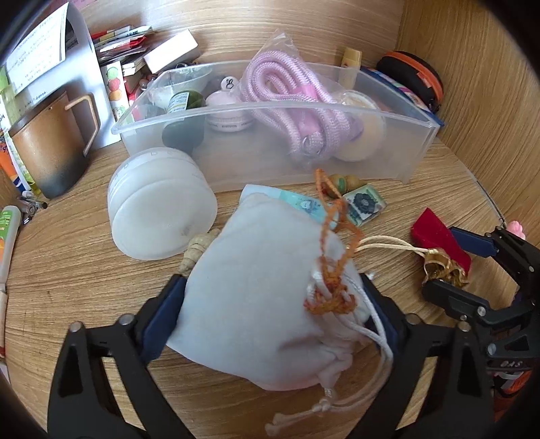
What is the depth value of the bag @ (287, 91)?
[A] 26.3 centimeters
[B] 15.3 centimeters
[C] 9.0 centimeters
[B]
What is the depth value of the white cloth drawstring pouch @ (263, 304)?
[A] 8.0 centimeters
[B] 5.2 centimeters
[A]
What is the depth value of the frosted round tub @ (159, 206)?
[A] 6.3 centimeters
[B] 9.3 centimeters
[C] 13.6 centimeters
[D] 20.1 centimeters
[B]
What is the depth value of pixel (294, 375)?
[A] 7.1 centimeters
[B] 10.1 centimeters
[A]
